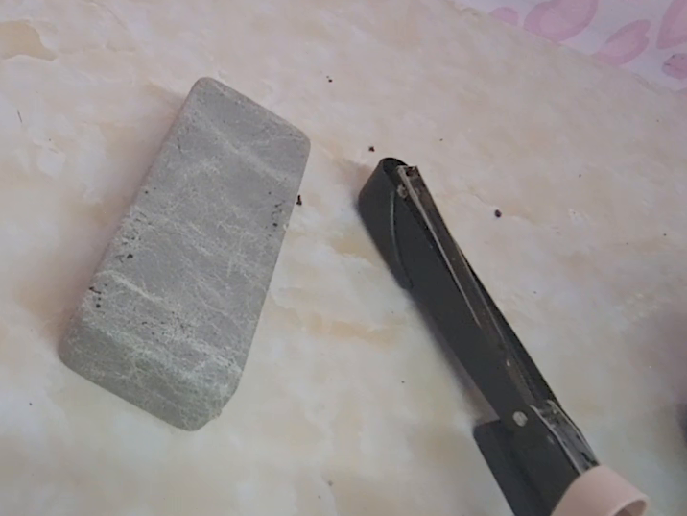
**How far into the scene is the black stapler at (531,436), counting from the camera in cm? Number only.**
32.2

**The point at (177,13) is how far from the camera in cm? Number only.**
40.5

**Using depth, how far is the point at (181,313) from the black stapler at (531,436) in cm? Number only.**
17.4

